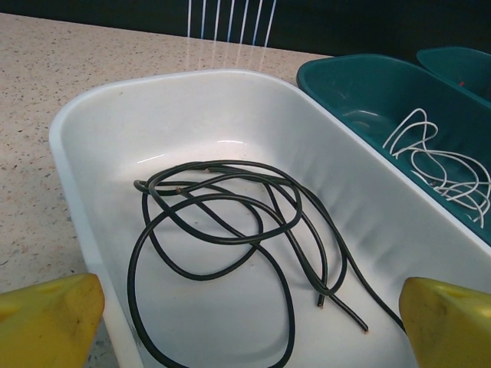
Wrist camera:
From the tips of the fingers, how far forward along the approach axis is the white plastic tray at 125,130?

12.0 centimeters

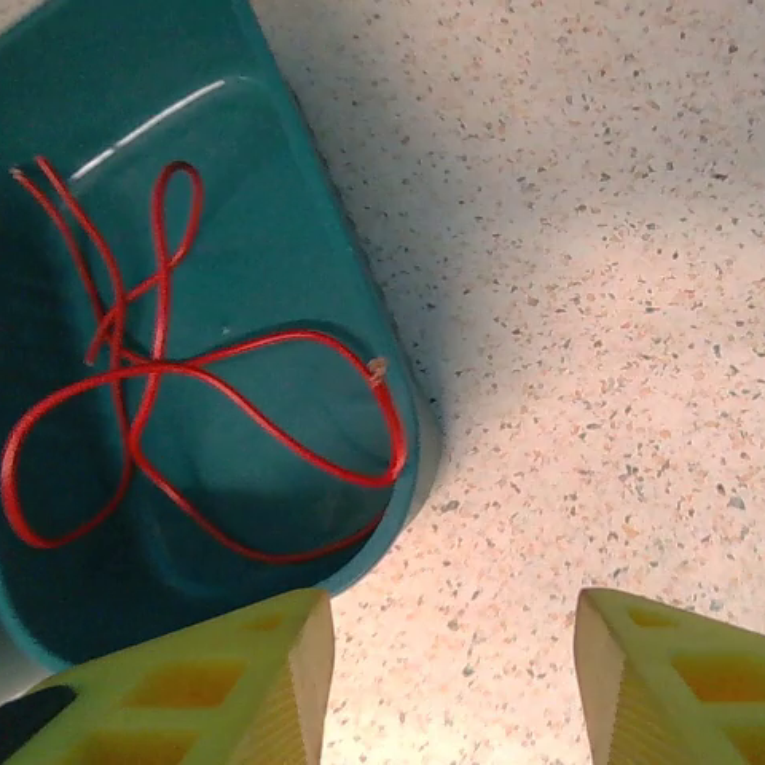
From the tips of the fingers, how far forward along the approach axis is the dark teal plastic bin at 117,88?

23.2 centimeters

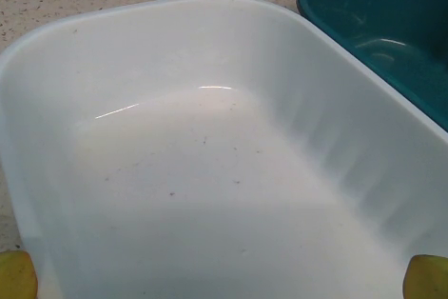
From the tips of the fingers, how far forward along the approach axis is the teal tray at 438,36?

23.9 centimeters

